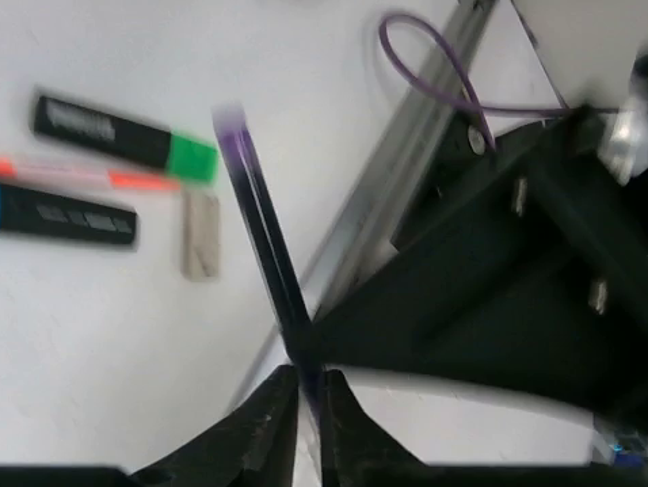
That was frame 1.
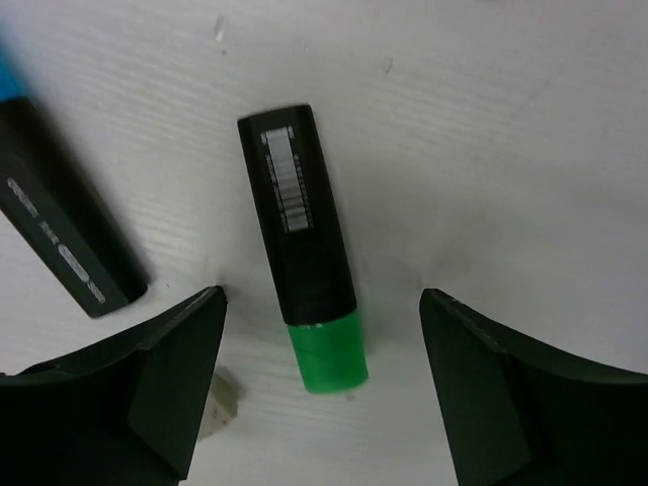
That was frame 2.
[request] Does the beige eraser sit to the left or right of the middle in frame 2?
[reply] left
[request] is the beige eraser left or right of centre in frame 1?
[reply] left
